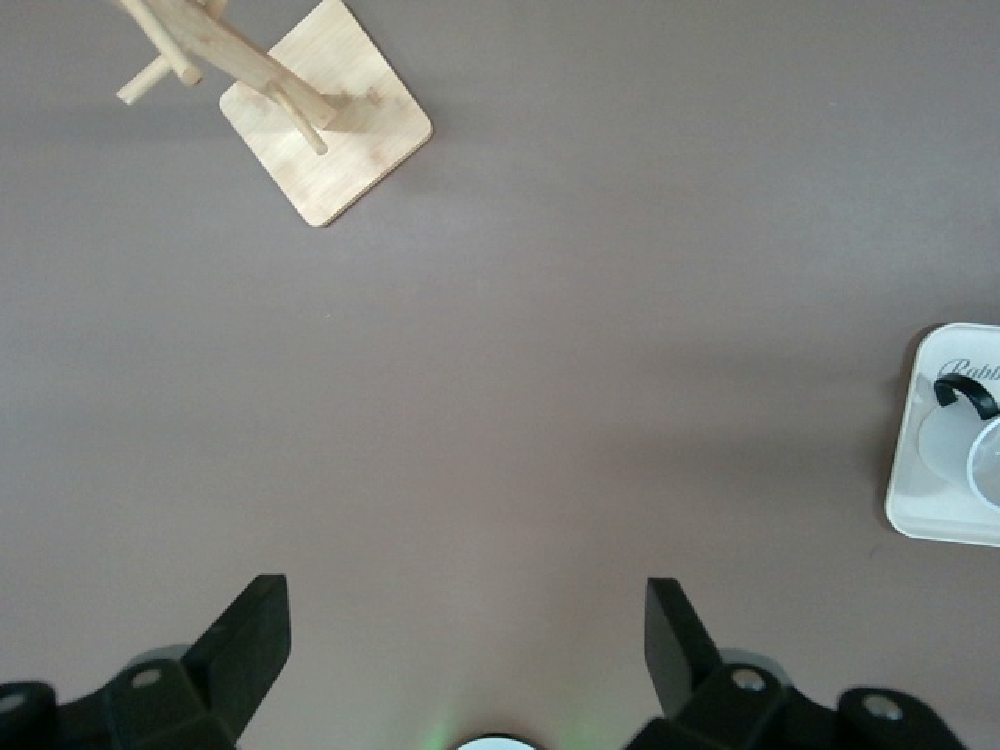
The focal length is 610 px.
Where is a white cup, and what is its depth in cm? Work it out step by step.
Pixel: (960, 433)
Edge pixels: (958, 375), (958, 486)
Span in pixels = 486 - 375 = 111 px
True span ≈ 10.3 cm
Depth = focal length · true span / span in pixels = 610 · 10.3 / 111 = 56.6 cm
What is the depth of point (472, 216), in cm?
61.2
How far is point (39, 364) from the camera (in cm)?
68.1
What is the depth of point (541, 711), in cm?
69.8
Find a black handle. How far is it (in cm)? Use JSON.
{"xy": [946, 383], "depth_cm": 56.2}
